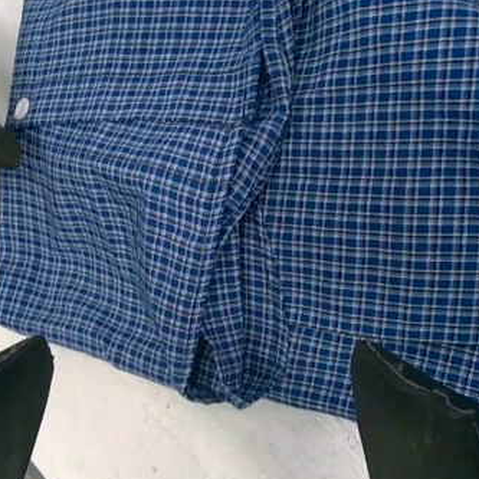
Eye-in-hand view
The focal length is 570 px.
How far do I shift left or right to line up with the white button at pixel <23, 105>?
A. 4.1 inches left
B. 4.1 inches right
A. 4.1 inches left
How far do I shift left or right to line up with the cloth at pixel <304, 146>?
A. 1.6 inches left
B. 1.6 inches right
B. 1.6 inches right
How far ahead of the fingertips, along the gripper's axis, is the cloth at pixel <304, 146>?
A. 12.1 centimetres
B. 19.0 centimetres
A. 12.1 centimetres
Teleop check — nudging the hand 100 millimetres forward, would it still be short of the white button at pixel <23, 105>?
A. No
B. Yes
B. Yes
